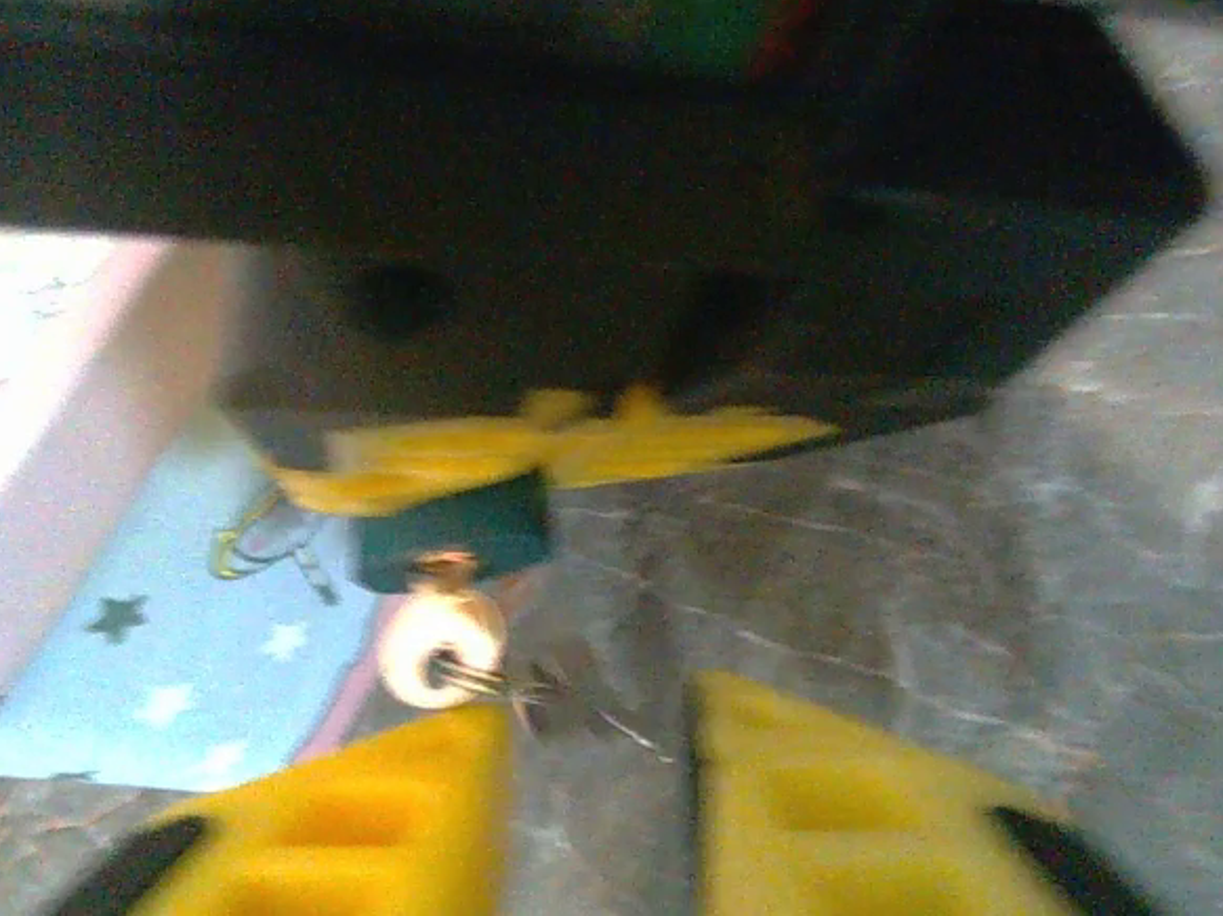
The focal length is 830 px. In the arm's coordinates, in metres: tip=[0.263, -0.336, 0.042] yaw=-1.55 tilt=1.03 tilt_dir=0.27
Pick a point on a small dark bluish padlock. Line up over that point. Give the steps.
Small dark bluish padlock: at (461, 528)
Where the gripper would land: (680, 755)
Offset right in the image ~ -0.008 m
Offset up in the image ~ 0.017 m
Image right, in the arm's axes = (cos(yaw), sin(yaw)) = (cos(-1.55), sin(-1.55)) = (0.021, -1.000)
Image up, in the arm's axes = (-sin(yaw), cos(yaw)) = (1.000, 0.021)
Move = offset right * image right + offset up * image up = -0.008 * (0.021, -1.000) + 0.017 * (1.000, 0.021) = (0.017, 0.008) m
Target = tip + move = (0.263, -0.336) + (0.017, 0.008) = (0.280, -0.328) m
Length of the move = sqrt(0.017**2 + 0.008**2) = 0.019 m
Already lined up (within 0.02 m)? 0.019 < 0.02, so yes
